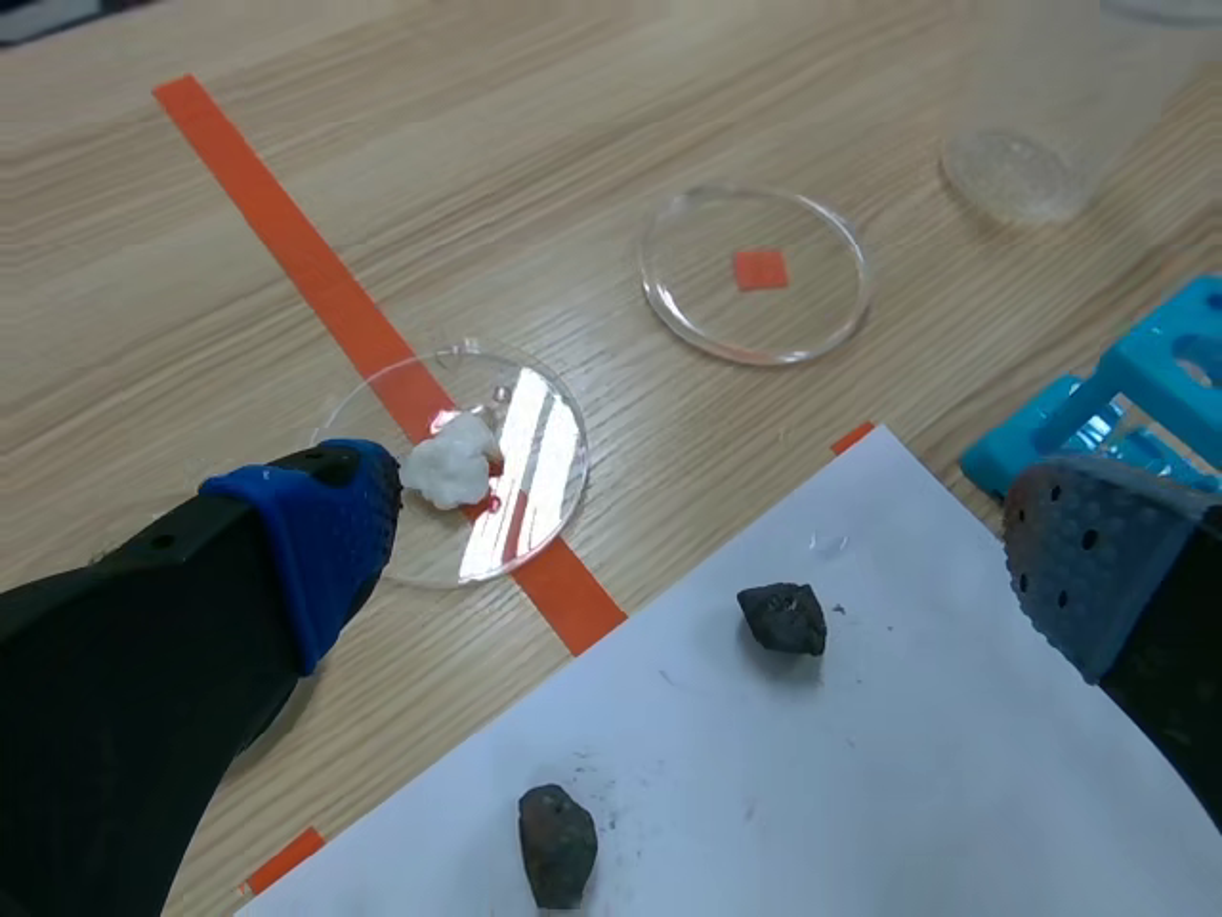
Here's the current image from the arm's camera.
camera to the petri dish at (766, 319) distance pls
No need to be exact.

29 cm

Edge to edge, how wide is the petri dish at (766, 319)? No need to be exact.

9 cm

